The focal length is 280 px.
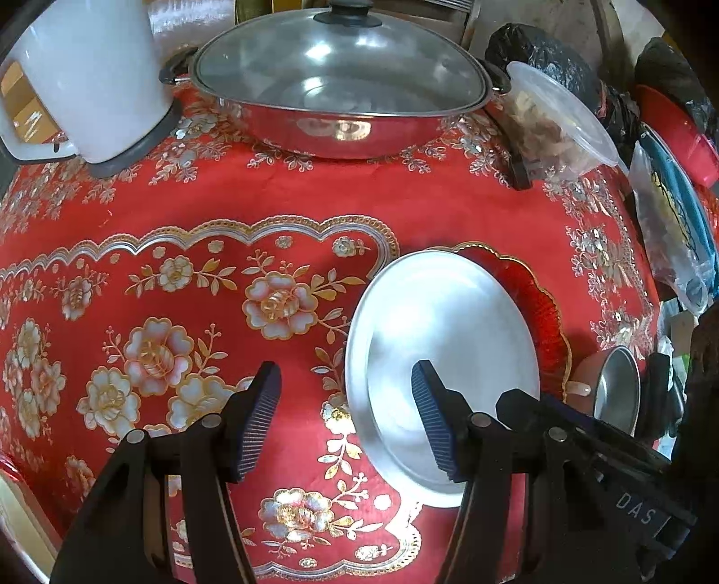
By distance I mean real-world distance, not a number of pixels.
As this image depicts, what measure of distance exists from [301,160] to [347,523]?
27.9 centimetres

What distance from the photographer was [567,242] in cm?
22.5

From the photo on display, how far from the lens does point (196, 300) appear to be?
0.172m

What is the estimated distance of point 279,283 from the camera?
0.181 m

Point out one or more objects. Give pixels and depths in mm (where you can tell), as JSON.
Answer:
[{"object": "lidded steel pot", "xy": [342, 86], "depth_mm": 240}, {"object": "round silver plate", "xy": [443, 324], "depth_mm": 150}, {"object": "white kettle", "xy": [86, 77]}]

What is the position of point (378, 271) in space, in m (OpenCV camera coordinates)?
(0.022, -0.016, 0.191)

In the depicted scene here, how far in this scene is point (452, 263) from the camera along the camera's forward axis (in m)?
0.144

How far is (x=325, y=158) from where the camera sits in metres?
0.216

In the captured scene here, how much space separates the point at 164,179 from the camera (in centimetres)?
19.9

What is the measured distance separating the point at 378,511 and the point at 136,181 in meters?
0.346

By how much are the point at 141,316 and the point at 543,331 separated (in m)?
0.299

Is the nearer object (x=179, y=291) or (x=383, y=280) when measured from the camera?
(x=383, y=280)

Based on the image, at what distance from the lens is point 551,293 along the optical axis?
20.3 cm

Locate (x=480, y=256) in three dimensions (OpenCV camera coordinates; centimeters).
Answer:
(9.2, -2.6, 17.3)

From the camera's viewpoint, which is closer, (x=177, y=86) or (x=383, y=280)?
(x=383, y=280)

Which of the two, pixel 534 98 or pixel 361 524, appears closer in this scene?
pixel 361 524

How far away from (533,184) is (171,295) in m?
0.365

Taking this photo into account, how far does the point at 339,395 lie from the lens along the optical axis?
0.164m
